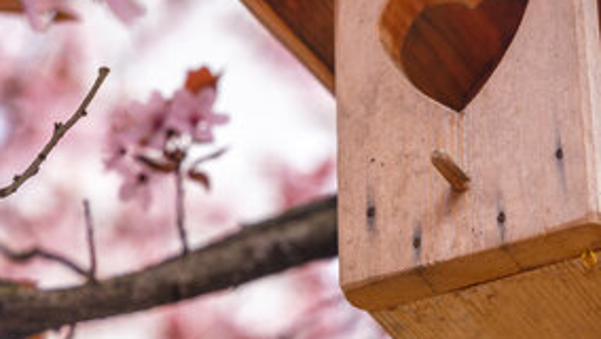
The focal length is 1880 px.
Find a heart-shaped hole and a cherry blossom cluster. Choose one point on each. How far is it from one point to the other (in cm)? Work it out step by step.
Heart-shaped hole: at (456, 26), depth ~ 71.2 cm
Cherry blossom cluster: at (164, 136), depth ~ 76.9 cm
Offset across the image ~ 12.7 cm
Depth offset = 76.9 - 71.2 = 5.7 cm
Distance = sqrt(offset across the image**2 + depth offset**2) = sqrt(12.7**2 + 5.7**2) = 13.9 cm
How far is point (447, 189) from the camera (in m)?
0.59
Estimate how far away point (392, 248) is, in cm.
59.7
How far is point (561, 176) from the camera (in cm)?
57.8
